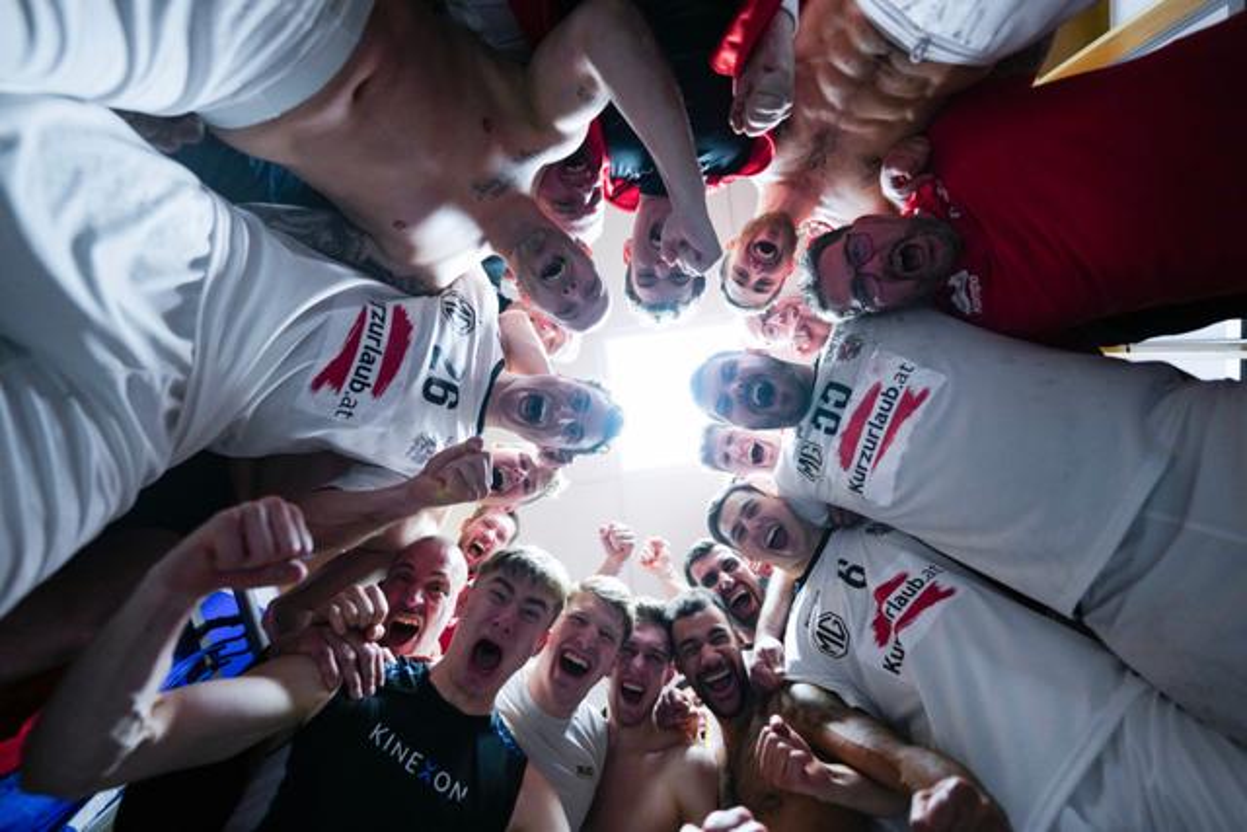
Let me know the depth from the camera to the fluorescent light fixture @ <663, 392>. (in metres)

2.77 m.

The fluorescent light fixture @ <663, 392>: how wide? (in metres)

0.52 m.

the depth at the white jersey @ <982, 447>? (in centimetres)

127 cm.

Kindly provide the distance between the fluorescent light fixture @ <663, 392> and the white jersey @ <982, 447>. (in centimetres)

157 cm.

